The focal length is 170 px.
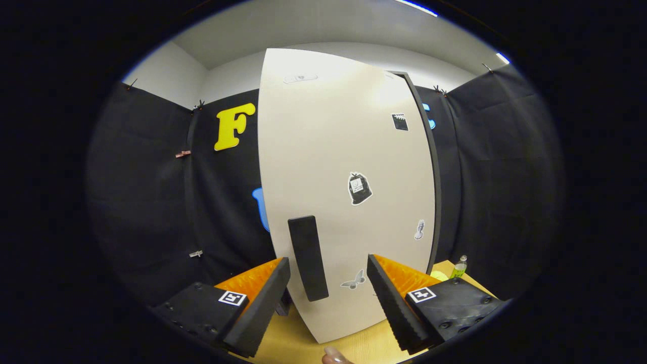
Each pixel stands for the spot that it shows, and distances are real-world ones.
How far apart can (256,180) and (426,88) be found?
137.7 cm

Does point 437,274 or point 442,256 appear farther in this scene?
point 442,256

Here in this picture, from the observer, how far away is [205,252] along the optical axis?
744mm

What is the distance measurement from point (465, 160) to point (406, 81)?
0.88 meters

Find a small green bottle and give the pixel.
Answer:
[459,267]

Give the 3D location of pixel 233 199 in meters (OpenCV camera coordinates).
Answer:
(-0.526, 0.073, 0.827)

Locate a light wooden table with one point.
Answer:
[363,343]

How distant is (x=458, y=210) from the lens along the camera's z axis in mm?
885

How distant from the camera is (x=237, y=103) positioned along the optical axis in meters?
0.83

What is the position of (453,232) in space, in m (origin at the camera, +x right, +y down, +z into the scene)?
(0.911, 0.366, 0.900)

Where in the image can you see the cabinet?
(426, 167)

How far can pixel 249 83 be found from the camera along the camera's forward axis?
854 mm

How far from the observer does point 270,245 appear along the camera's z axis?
0.84 meters

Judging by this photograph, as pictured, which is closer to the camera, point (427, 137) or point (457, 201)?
point (427, 137)

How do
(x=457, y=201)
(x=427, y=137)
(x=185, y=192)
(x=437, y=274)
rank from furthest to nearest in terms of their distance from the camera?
(x=457, y=201)
(x=185, y=192)
(x=437, y=274)
(x=427, y=137)

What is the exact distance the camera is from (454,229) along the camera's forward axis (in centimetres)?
89.8

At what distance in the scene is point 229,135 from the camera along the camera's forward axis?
827 mm

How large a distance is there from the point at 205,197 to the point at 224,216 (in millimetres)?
178

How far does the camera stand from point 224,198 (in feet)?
2.69

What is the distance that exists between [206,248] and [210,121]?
3.096 ft
